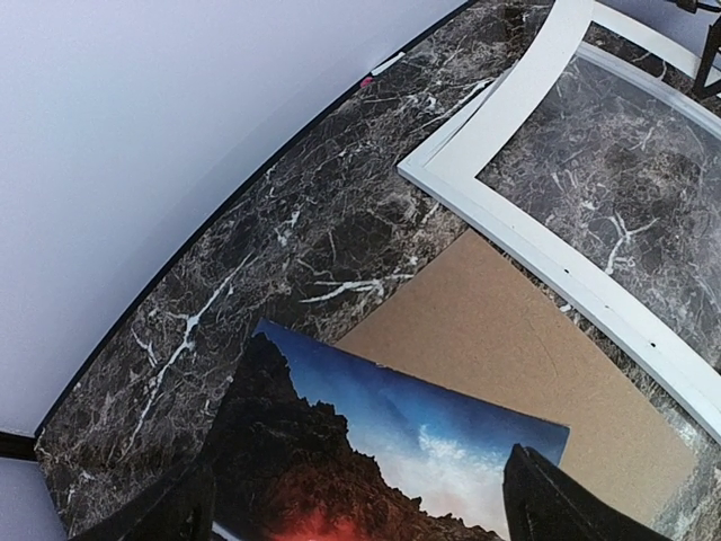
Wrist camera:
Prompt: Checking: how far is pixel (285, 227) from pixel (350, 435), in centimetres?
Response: 22.6 cm

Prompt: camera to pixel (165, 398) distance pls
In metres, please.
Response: 0.368 m

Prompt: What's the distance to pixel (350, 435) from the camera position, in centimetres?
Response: 30.2 cm

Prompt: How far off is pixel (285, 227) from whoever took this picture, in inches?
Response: 16.2 in

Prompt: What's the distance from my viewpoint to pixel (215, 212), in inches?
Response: 18.7 in

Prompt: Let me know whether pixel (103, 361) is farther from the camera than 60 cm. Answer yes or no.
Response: No

